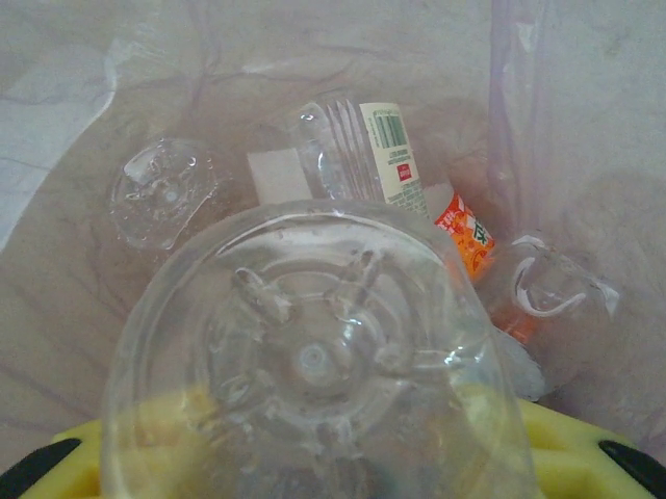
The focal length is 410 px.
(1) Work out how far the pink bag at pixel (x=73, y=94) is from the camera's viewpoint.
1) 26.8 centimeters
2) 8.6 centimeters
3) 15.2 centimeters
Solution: 3)
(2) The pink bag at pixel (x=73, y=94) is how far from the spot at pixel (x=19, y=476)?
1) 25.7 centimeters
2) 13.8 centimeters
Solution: 2)
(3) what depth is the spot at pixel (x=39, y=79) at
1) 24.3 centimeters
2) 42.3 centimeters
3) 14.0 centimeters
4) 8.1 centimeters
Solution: 3)
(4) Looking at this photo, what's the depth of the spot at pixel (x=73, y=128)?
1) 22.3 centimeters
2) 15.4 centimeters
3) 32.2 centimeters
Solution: 2)
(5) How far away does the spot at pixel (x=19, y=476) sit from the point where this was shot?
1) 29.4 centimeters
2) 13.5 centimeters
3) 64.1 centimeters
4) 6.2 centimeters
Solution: 4)
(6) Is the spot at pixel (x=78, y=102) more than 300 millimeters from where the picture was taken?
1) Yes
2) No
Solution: 2)
